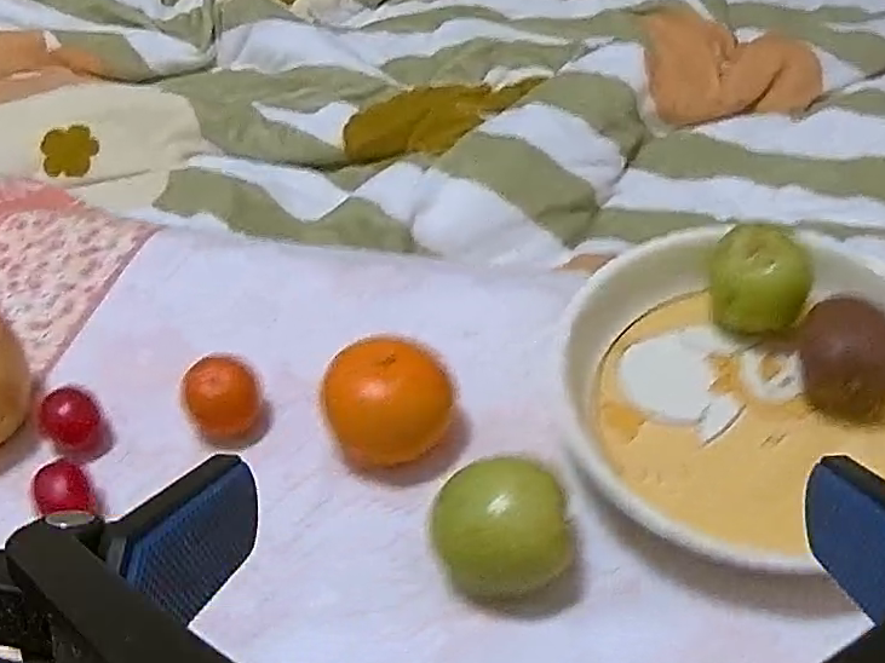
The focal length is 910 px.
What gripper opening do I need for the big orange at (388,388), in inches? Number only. 2.1
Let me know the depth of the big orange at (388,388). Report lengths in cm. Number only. 36.4
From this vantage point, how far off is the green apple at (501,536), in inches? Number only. 12.2
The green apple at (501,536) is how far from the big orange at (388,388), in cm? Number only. 8.5
